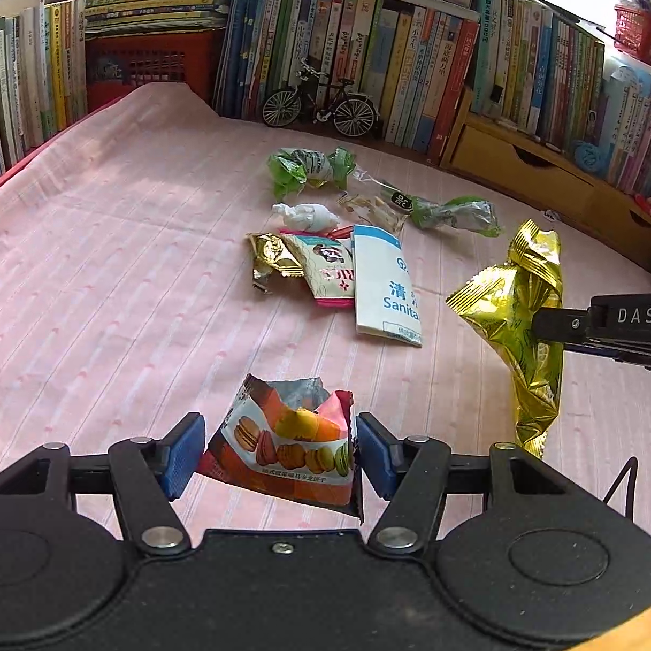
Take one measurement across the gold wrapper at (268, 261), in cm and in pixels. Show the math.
Real span ≈ 3.5 cm
Endpoints: (253, 264), (295, 258)
Span in the image = √((295 − 253)² + (264 − 258)²) = 42 px
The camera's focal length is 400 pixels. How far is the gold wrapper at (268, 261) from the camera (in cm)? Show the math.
Distance = focal length × real span ÷ span in the image = 400 × 3.5 ÷ 42 = 33.3 cm
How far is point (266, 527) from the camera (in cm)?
21.5
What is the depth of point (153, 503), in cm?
6.9
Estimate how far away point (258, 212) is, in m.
0.40
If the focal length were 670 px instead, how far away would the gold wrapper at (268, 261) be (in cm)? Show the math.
Distance = focal length × real span ÷ span in the image = 670 × 3.5 ÷ 42 = 55.8 cm
